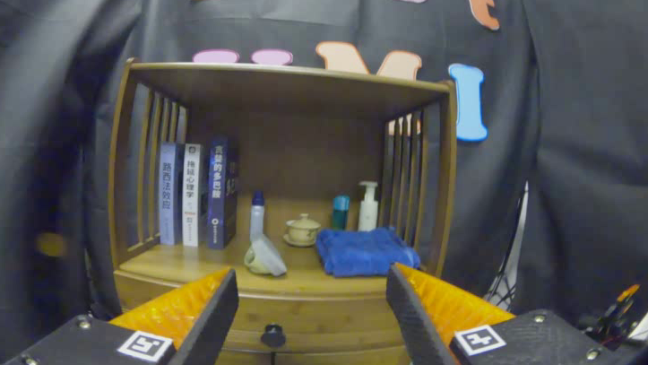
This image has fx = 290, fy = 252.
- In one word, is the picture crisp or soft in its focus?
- Soft
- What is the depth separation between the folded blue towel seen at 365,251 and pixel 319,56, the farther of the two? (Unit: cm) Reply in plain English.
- In this image, pixel 319,56 is behind the folded blue towel seen at 365,251 by roughly 33.8 cm.
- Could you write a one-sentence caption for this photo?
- A two-fingered gripper faces a wooden shelf holding books, bottles, a lidded teacup and a blue towel.
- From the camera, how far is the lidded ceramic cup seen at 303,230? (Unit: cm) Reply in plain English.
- From the lens, the lidded ceramic cup seen at 303,230 is about 67.1 cm away.
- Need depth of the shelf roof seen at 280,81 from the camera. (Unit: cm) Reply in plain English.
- From the viewpoint of this photo, the shelf roof seen at 280,81 is 46.5 cm away.
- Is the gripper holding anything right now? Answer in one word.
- No
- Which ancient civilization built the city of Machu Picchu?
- The Inca
